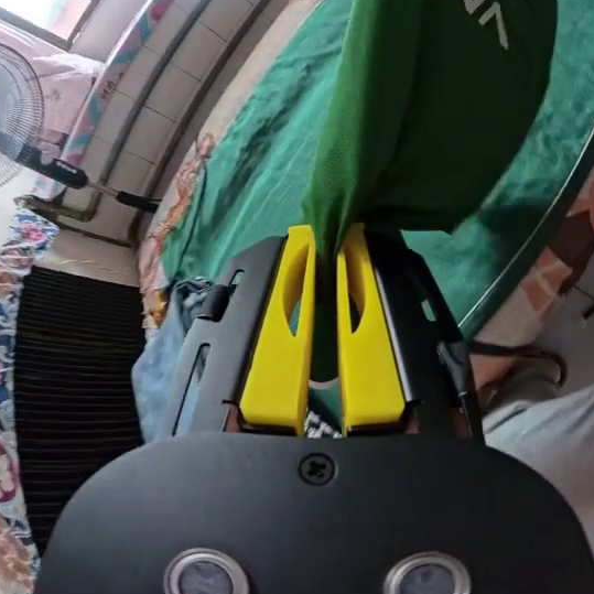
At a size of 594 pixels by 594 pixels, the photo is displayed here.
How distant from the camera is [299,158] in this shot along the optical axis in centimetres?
77.9

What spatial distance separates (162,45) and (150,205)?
0.990 metres

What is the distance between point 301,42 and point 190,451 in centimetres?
120.3

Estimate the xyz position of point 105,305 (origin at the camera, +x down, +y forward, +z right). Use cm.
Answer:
(7.4, 130.8, -88.6)

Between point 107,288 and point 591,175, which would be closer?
point 591,175

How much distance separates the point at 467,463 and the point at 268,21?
2365 mm

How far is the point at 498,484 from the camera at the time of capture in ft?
0.155

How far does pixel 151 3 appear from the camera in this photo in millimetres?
1133

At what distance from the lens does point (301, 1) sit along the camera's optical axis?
3.050ft

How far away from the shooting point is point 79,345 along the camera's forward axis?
3.542ft

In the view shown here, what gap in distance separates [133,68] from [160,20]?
33.6 cm

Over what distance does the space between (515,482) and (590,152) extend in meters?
0.578

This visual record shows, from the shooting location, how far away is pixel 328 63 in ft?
2.524

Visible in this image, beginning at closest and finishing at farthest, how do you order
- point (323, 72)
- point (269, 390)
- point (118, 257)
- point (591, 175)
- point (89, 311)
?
1. point (269, 390)
2. point (591, 175)
3. point (323, 72)
4. point (89, 311)
5. point (118, 257)

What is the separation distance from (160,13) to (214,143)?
42.41 inches

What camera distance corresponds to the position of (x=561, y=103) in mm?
345

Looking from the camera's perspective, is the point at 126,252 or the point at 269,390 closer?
the point at 269,390

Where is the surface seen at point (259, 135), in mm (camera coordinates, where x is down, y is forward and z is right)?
(-532, 936, -135)

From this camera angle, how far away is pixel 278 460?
56 millimetres

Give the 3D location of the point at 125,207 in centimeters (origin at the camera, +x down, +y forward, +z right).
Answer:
(-58.5, 199.5, -125.3)

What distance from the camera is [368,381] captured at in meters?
0.074

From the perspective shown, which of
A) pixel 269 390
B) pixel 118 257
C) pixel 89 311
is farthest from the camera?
pixel 118 257

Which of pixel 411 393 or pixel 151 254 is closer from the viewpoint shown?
pixel 411 393
